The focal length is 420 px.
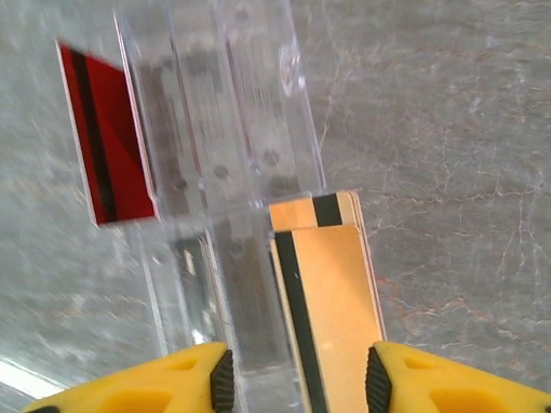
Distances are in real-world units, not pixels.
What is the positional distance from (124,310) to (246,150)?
116 mm

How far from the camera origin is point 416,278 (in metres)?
0.245

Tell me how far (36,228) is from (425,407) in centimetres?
24.6

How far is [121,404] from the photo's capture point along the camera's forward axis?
72 millimetres

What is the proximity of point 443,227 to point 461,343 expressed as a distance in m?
0.070

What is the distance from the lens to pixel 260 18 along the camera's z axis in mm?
244

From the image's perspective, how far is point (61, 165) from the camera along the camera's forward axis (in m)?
0.248

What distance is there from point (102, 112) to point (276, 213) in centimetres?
10.5

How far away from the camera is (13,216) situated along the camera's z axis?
0.249m

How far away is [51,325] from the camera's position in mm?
250

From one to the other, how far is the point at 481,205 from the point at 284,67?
142 mm

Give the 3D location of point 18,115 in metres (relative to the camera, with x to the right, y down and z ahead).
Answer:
(-0.147, -0.052, 0.248)

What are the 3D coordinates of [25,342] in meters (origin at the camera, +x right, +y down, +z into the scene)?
(-0.144, 0.078, 0.250)

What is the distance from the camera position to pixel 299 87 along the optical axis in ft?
0.802

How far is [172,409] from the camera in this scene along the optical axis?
65 millimetres

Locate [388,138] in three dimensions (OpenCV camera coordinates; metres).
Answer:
(0.066, -0.040, 0.244)

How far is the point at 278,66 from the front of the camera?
245mm

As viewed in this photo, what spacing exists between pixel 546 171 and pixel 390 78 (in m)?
0.109
